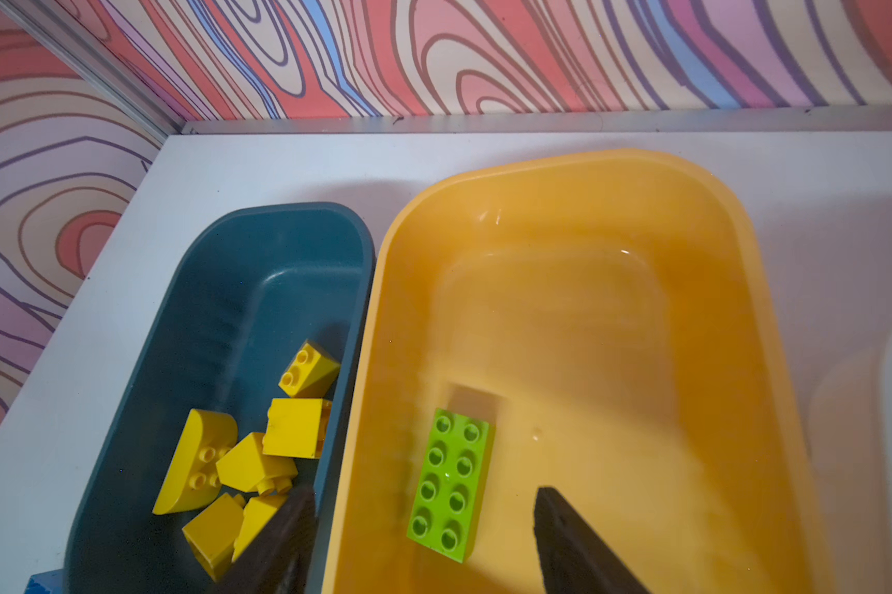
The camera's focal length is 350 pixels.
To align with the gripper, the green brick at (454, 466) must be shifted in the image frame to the left.
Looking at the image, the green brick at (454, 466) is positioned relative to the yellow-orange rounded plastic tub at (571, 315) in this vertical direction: down.
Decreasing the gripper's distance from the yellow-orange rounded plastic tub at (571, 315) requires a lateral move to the right.
